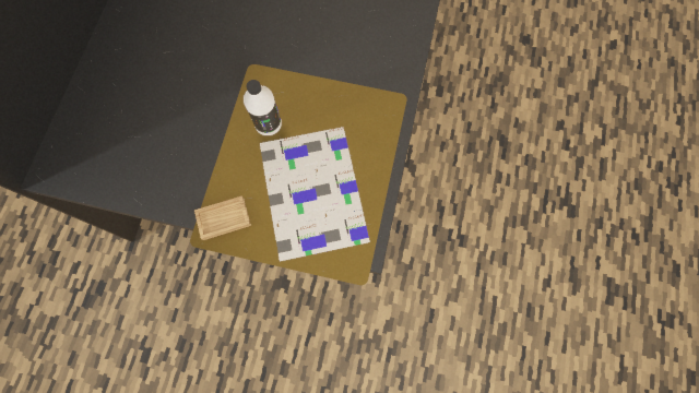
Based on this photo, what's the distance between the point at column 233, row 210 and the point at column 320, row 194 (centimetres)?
20.6 cm
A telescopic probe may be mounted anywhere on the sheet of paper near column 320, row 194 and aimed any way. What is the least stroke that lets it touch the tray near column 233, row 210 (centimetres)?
5.1 cm
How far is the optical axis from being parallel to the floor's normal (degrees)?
17 degrees
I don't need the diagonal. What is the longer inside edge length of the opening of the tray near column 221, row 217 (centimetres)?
9.8 cm
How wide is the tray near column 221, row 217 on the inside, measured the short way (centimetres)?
5.6 cm
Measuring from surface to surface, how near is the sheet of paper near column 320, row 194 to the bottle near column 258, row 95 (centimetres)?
1.6 cm
